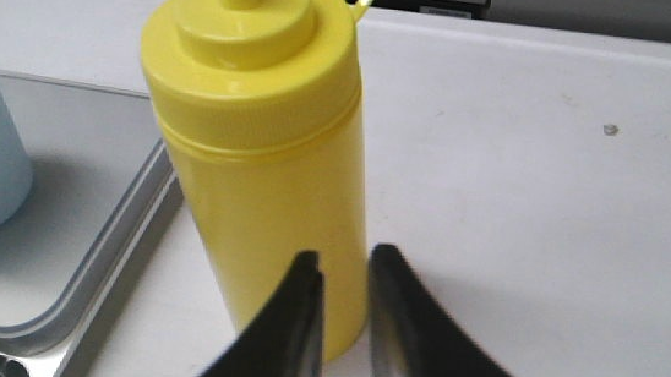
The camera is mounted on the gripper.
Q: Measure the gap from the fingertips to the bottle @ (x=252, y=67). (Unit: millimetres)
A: 66 mm
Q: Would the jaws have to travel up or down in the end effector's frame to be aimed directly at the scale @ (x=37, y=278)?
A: down
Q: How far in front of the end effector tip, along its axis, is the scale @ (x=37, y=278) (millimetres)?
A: 124 mm
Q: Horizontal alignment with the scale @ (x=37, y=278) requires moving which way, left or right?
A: left
